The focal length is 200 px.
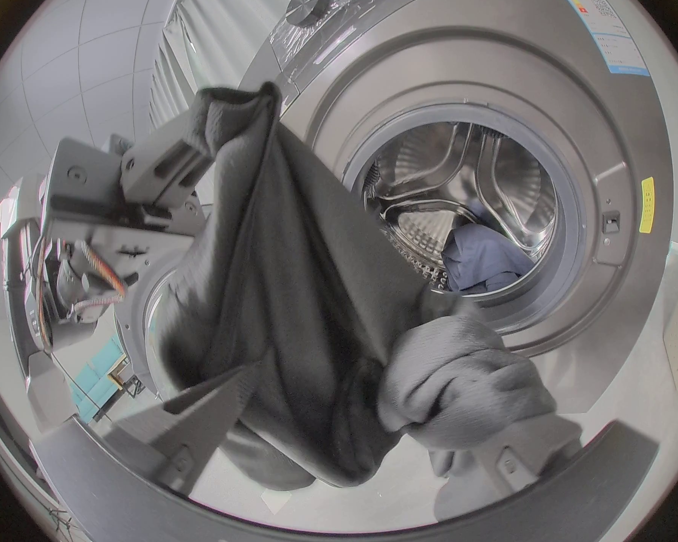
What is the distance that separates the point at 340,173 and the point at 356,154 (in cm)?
4.1

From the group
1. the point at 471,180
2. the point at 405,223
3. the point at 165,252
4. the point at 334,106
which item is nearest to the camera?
the point at 334,106

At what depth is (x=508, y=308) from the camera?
0.755 ft

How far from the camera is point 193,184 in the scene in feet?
0.282

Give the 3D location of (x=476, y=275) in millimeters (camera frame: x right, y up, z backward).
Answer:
(259, -10, -324)

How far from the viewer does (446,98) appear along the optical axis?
127 millimetres

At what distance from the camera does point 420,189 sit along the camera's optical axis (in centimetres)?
45.9

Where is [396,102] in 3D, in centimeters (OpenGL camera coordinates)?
(5.9, 17.4, -15.7)

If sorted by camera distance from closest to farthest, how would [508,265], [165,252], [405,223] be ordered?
[165,252] → [508,265] → [405,223]

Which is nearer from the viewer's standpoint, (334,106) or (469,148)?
(334,106)

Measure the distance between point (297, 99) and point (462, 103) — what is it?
19.3 centimetres

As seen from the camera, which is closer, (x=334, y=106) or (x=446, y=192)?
(x=334, y=106)

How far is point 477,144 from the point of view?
0.313 metres

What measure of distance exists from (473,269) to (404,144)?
0.345 m

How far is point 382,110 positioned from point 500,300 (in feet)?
1.053

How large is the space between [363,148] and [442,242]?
39.8 cm

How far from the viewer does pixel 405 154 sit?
0.436 meters

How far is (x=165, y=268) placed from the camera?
0.805 ft

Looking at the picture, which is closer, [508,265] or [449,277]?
[508,265]

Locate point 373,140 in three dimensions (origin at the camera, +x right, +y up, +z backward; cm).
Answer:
(3.8, 14.6, -19.1)

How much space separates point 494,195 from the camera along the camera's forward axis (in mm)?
350

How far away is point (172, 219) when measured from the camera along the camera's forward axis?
0.094 m

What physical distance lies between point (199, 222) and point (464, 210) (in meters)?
0.510
